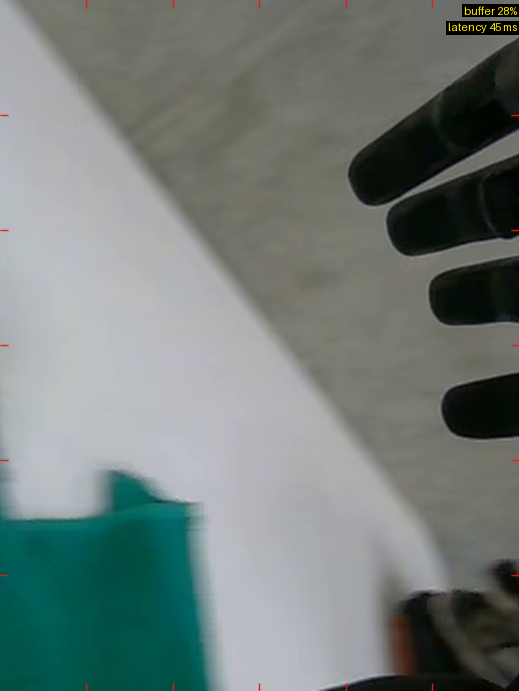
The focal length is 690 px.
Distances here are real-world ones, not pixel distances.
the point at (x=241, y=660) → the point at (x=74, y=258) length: 26.6 cm
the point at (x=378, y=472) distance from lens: 83.1 cm
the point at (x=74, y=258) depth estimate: 43.7 cm
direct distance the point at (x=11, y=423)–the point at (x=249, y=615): 19.5 cm
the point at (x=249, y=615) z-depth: 40.4 cm
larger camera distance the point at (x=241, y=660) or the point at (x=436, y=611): the point at (x=436, y=611)
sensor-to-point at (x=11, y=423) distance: 30.6 cm
